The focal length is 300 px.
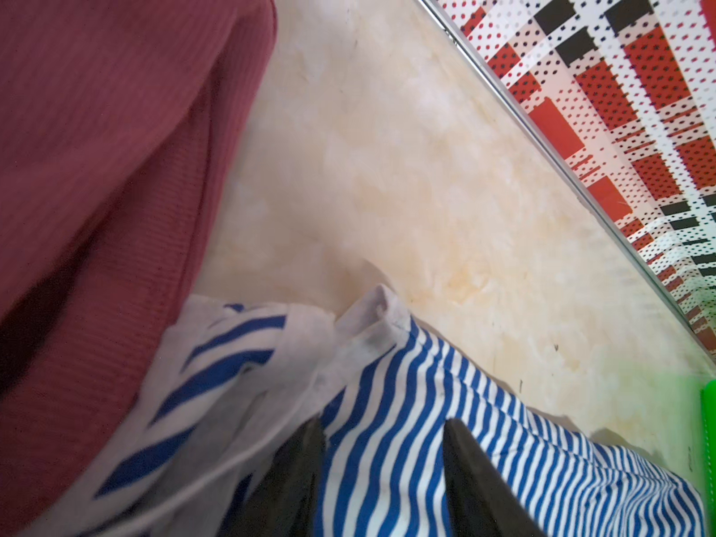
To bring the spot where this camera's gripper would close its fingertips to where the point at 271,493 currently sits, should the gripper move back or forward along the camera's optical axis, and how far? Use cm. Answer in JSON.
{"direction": "back", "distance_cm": 2.8}

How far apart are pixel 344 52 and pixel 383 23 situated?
3.7 cm

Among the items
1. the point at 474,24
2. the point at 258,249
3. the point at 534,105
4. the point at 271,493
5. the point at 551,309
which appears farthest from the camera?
the point at 534,105

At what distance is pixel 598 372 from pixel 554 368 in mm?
65

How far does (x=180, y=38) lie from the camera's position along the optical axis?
0.075m

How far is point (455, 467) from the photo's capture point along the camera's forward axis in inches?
3.09

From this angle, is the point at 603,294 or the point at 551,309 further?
the point at 603,294

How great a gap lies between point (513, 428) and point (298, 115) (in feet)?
0.552

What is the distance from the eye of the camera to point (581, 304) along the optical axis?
8.55 inches

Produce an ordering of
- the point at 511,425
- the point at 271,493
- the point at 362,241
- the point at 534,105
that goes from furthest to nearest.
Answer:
the point at 534,105 → the point at 511,425 → the point at 362,241 → the point at 271,493

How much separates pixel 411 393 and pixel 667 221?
41.0 centimetres

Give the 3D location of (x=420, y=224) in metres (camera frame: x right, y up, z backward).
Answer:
(0.031, 0.020, -0.144)

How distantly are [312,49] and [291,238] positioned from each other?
7.9 cm

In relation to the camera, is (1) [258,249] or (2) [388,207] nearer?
(1) [258,249]

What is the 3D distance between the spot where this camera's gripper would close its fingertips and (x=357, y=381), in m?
0.020

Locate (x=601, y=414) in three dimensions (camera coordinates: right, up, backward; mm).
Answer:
(175, -98, -204)

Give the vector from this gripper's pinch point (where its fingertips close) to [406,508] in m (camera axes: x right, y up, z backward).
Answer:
(0.012, -0.034, -0.018)

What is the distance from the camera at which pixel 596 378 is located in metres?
0.209

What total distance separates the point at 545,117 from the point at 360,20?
0.216m

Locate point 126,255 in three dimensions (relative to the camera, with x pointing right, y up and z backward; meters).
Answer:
(-0.053, 0.003, -0.073)

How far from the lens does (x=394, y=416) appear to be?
114 millimetres

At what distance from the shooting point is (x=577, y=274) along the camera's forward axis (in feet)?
0.729

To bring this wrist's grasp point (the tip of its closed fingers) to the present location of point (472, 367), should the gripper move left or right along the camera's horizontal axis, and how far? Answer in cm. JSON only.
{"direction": "right", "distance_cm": 4.8}

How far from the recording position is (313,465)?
0.085 metres

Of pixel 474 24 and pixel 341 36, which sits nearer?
pixel 341 36

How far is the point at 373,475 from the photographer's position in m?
0.109

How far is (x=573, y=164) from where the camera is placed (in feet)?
0.978
